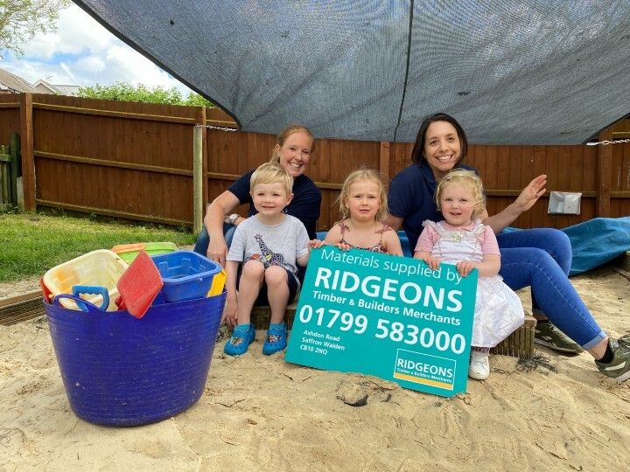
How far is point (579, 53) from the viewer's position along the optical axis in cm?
238

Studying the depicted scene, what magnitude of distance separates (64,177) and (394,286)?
24.8ft

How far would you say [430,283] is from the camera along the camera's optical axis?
2.27m

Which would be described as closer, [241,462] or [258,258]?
[241,462]

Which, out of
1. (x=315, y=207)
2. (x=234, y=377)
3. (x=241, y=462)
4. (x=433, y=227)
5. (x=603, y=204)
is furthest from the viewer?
(x=603, y=204)

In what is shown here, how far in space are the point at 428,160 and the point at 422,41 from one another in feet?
2.07

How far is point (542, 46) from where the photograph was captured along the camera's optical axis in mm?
2309

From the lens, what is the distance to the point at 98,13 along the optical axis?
7.06 ft

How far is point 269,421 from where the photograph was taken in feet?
5.60

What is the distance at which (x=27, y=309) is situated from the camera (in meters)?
3.03

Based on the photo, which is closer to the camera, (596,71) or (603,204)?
(596,71)

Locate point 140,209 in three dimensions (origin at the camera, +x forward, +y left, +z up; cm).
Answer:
(794, 264, 40)

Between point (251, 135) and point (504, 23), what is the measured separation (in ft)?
17.0

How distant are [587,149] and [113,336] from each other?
631cm

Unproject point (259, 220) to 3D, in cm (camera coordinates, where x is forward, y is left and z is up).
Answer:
(259, 27, 8)

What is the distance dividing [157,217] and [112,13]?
579 cm

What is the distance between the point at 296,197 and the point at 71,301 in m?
1.48

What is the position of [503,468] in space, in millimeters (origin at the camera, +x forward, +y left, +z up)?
(1522, -547, -674)

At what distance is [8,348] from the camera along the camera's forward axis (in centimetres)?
247

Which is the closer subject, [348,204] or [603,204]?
[348,204]

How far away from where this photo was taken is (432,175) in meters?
2.68

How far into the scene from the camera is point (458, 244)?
239 centimetres

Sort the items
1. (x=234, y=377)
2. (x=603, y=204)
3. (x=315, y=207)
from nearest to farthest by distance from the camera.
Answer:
(x=234, y=377) < (x=315, y=207) < (x=603, y=204)
